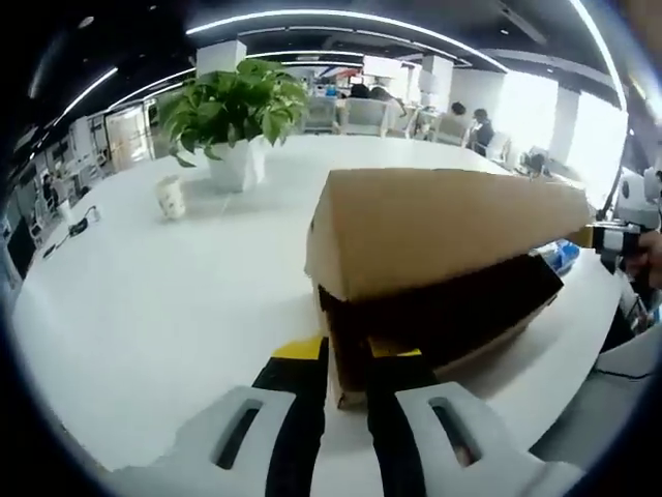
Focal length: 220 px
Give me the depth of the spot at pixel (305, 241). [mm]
about 349 mm
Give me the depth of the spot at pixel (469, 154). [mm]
about 974 mm
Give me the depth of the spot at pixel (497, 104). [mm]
about 3501 mm
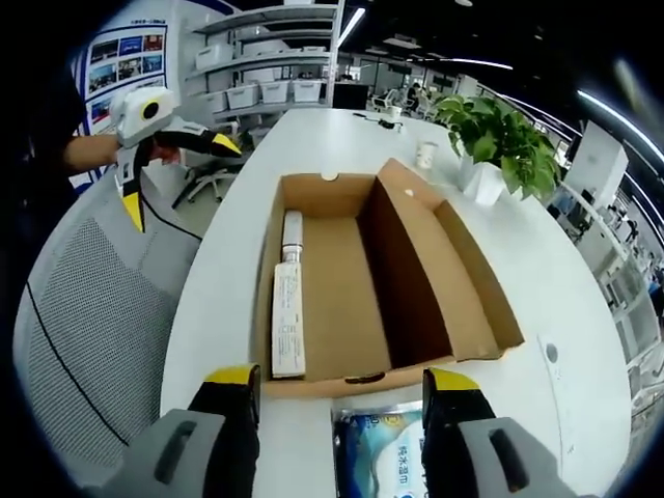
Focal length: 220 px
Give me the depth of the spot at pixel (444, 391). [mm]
about 76 mm
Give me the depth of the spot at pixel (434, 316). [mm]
about 183 mm
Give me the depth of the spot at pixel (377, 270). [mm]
about 309 mm
